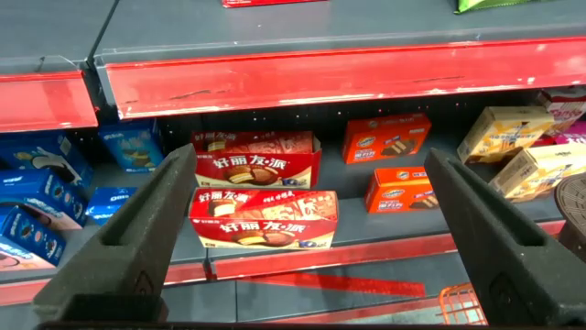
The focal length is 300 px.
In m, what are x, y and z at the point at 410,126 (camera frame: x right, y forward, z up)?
(0.224, 0.559, 0.070)

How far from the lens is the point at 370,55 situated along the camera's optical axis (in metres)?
0.246

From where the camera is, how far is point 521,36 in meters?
0.247

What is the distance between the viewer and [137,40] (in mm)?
236

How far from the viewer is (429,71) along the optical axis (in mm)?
260

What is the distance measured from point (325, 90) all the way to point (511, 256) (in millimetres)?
207

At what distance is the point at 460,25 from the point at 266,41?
6.30 inches

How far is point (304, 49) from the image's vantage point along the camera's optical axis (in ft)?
0.779

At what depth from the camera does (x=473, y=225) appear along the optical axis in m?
0.090

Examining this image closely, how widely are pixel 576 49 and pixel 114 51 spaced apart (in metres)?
0.386

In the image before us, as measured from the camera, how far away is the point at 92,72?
225mm

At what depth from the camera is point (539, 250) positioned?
74 mm

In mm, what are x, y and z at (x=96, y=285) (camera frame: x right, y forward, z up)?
(-42, 64, -26)

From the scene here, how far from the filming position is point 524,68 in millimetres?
267

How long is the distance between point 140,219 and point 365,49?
0.716ft

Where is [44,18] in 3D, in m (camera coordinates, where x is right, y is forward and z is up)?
(-0.217, 0.262, 0.128)

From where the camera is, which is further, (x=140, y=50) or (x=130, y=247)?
(x=140, y=50)

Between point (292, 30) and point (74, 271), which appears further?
point (292, 30)

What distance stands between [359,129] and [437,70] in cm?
29.5

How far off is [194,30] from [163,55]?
3.6cm

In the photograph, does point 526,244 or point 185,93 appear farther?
point 185,93
